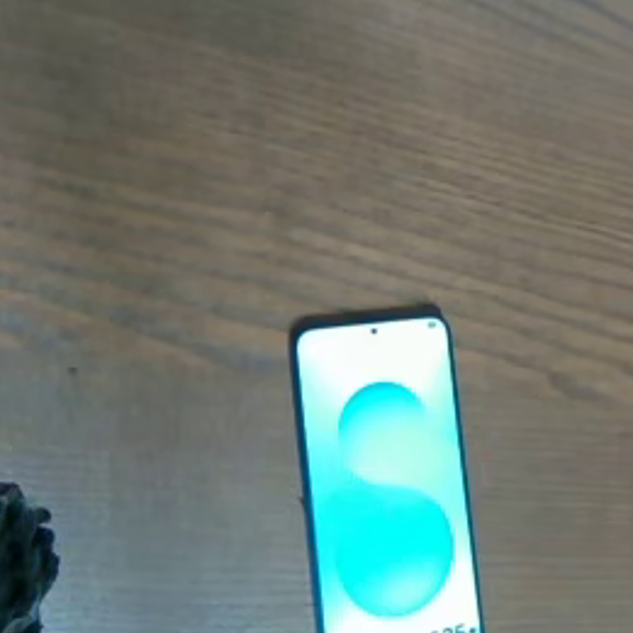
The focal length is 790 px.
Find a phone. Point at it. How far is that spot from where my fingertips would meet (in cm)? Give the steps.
Where the fingertips would meet: at (419, 541), depth: about 9.5 cm
Phone: at (381, 434), depth: about 35.1 cm
Forward = object depth - fingertip depth = 35.1 - 9.5 = 25.6 cm
Right of the fingertips: about -2.0 cm
Down from the fingertips: about 4.3 cm
Total distance = sqrt(forward^2 + right^2 + down^2) = sqrt(25.6^2 + (-2.0)^2 + 4.3^2) = 26.0 cm
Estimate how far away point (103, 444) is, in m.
0.311
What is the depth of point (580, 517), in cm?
39.7
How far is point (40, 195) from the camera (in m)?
0.314
